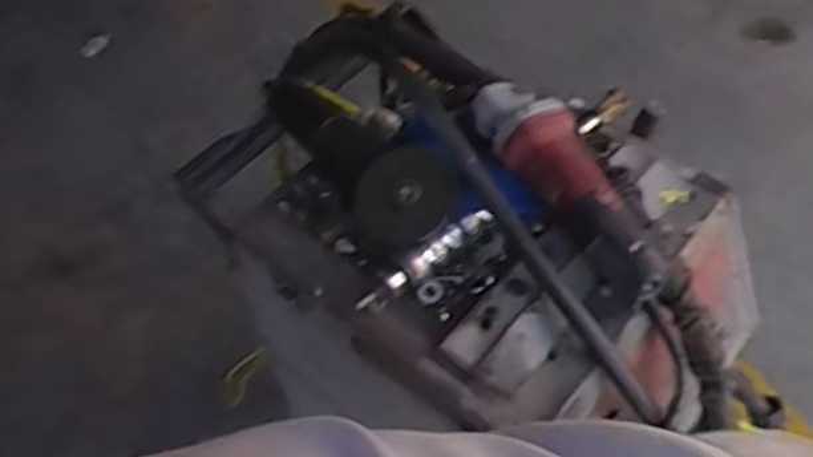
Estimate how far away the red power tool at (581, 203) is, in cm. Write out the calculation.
Edge pixels: (495, 82), (666, 300)
Actual size across the line of sight ≈ 27.1 cm
Size in the image = sqrt((666 - 495)^2 + (300 - 82)^2) = 277 px
Focal length ≈ 790 px
Depth = focal length * actual size / size in the image = 790 * 27.1 / 277 = 77.3 cm
